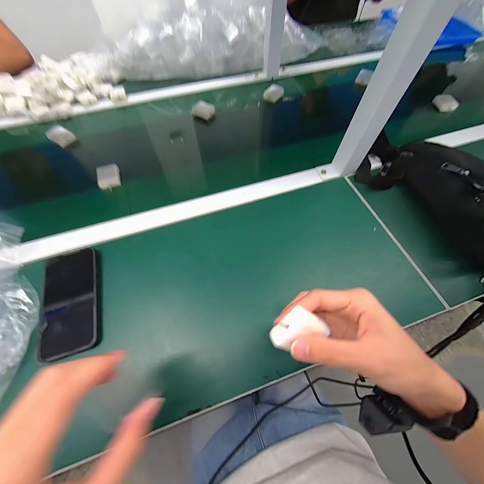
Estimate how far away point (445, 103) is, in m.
0.568
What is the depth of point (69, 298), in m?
0.320
